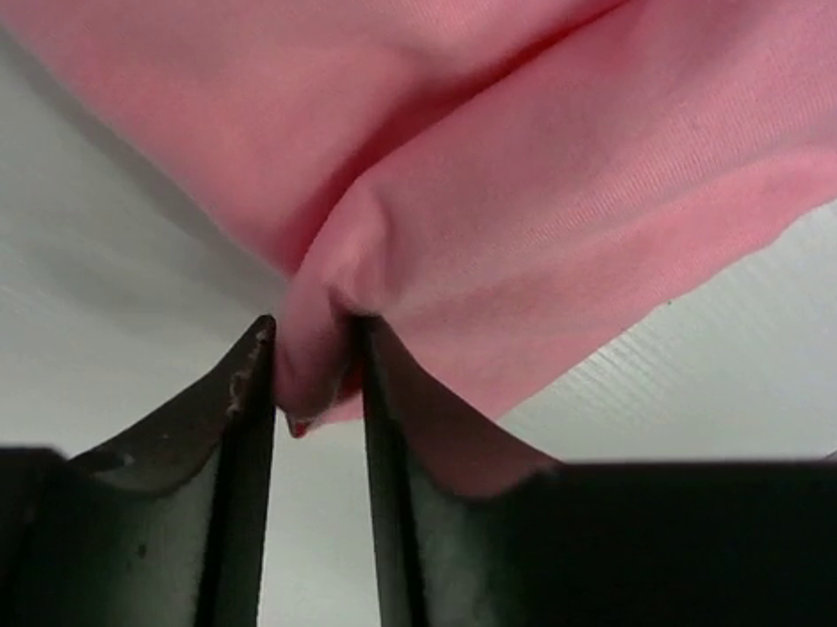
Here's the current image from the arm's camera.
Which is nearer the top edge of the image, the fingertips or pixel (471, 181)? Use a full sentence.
Pixel (471, 181) is nearer the top of the image than the fingertips.
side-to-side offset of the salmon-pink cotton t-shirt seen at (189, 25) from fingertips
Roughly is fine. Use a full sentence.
To line the gripper up with the salmon-pink cotton t-shirt seen at (189, 25), it needs to move 0.02m to the left.
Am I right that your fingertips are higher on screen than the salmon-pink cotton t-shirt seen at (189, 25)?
No.
